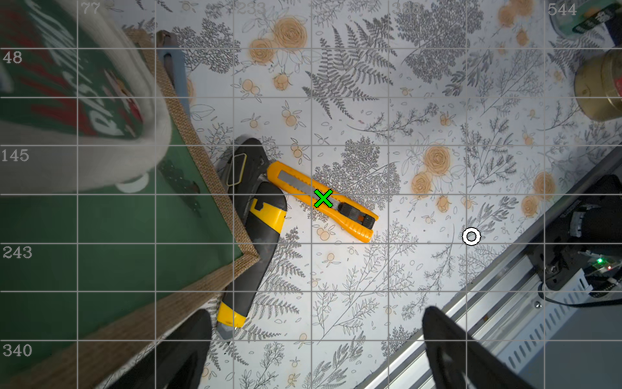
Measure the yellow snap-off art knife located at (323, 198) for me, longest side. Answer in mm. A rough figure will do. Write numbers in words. One hundred thirty-eight millimetres.
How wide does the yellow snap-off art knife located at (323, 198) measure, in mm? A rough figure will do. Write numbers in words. Twenty-eight millimetres.
